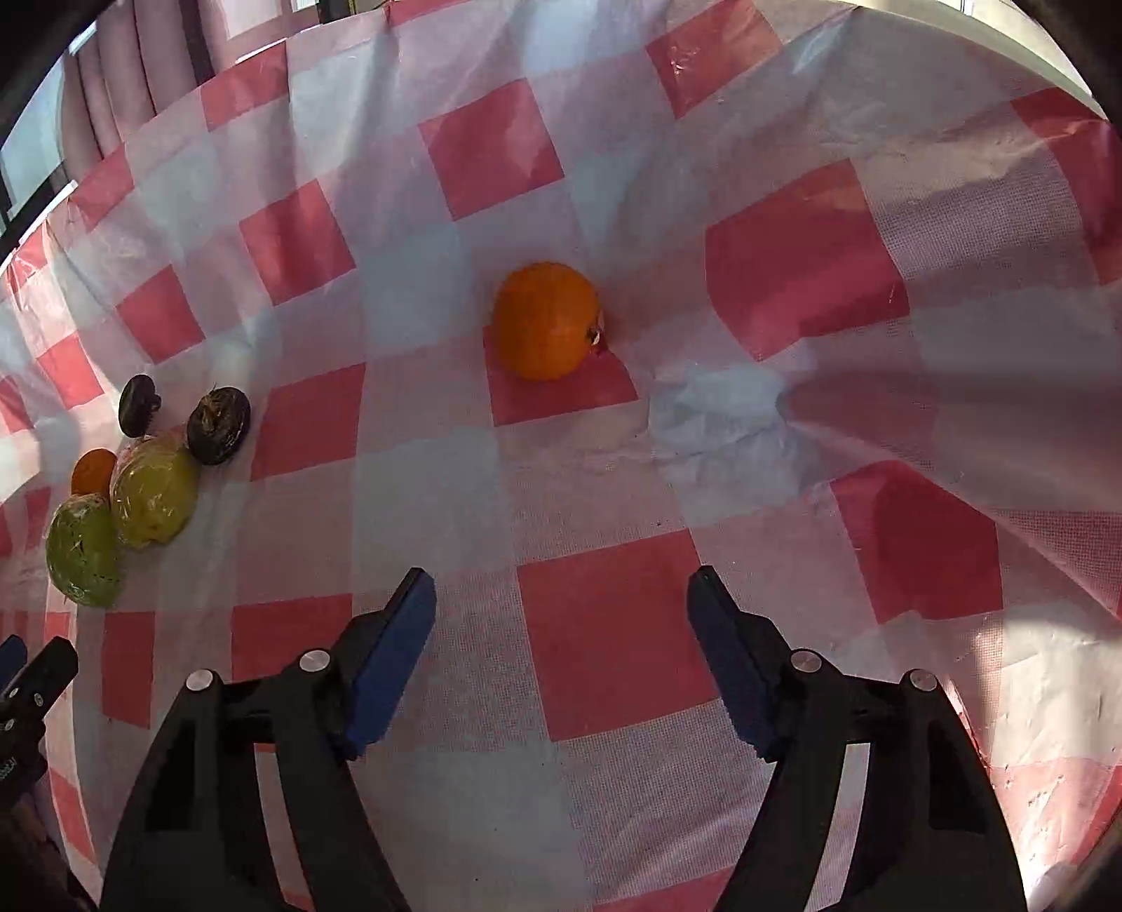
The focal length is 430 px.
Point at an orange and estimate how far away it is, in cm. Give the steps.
Pixel: (547, 309)
Edge pixels: (492, 321), (600, 321)
Span in pixels = 600 - 492 = 108 px
Actual span ≈ 3.9 cm
Depth = focal length × actual span / span in pixels = 430 × 3.9 / 108 = 15.5 cm
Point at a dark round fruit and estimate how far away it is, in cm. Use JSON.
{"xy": [219, 419], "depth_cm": 15.0}
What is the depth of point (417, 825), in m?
0.089
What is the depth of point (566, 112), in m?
0.140
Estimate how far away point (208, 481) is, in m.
0.154
